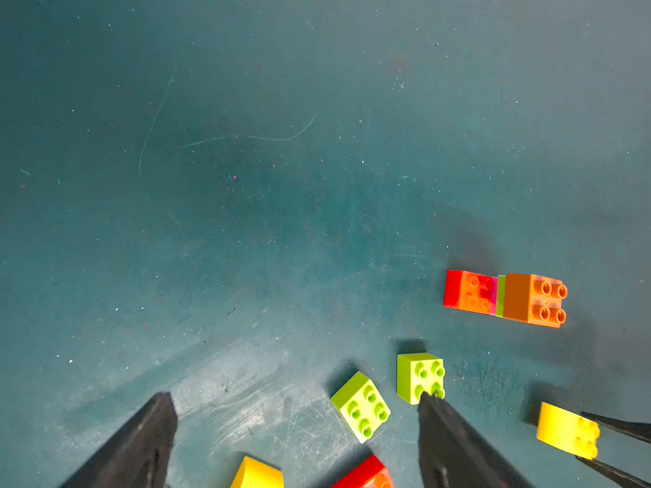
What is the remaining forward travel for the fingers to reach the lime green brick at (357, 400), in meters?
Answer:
0.094 meters
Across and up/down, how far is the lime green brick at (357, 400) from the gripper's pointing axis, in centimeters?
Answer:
right 4.3 centimeters / down 11.7 centimeters
